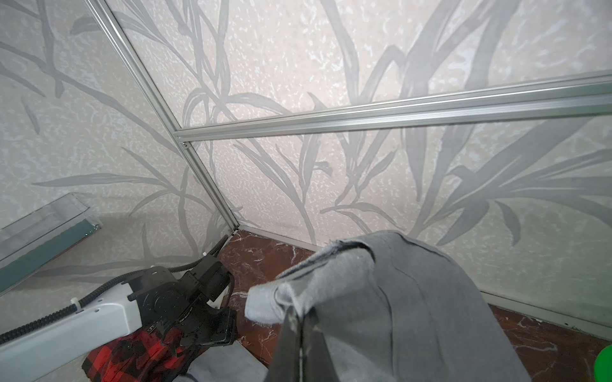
Prompt: How far is the surface at <106, 147> from me, looking through this camera, in centimetres? Say it as you would aloud.
Response: fifty-eight centimetres

Prompt: i need the depth for the surface at <266, 69>
(Unit: centimetres) Say it as you would aloud.
Response: forty-two centimetres

Prompt: Which one is more in the foreground, the surface at <338, 91> or the surface at <49, 252>?
Response: the surface at <338, 91>

Prompt: If I'm looking through this camera, how far away is the surface at <507, 15>, in centimetres? Say it as you would aloud.
Response: twenty-three centimetres

Prompt: Who's farther from the camera here, the surface at <294, 60> or the surface at <108, 17>?
Response: the surface at <108, 17>

